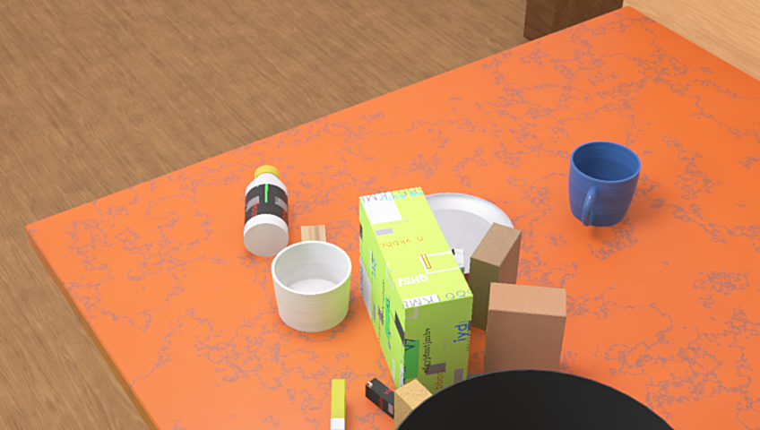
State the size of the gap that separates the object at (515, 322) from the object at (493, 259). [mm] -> roughly 27 millimeters
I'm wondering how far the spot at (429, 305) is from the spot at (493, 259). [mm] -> roughly 125 millimeters
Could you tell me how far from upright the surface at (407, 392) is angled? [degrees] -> roughly 90 deg
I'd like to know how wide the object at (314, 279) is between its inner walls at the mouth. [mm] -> roughly 77 millimeters
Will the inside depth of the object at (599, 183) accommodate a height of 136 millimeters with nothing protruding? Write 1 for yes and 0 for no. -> 0
